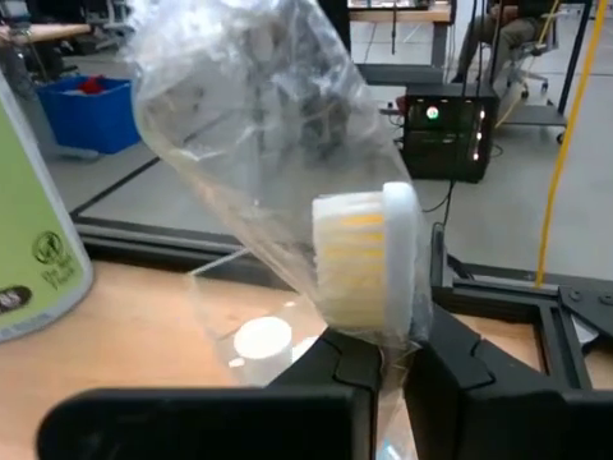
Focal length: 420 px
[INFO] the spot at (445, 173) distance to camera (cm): 224.0
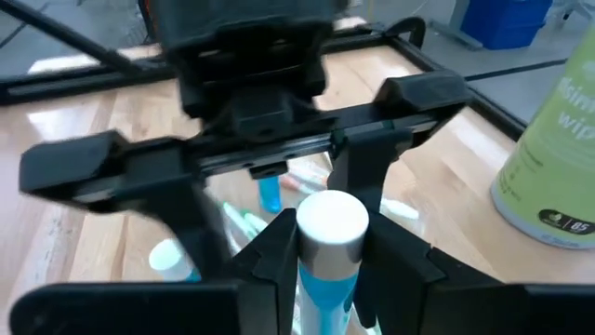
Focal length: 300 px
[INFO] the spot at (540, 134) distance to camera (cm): 25.4
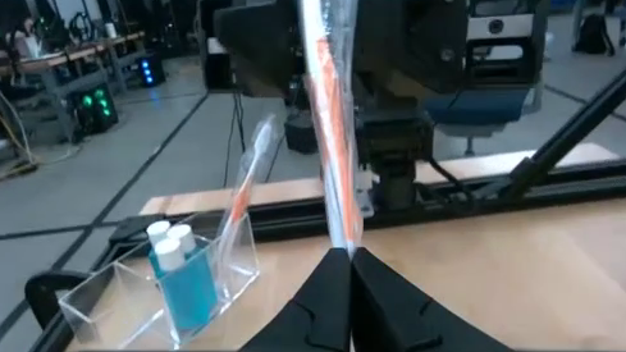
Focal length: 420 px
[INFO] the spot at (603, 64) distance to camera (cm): 398.5
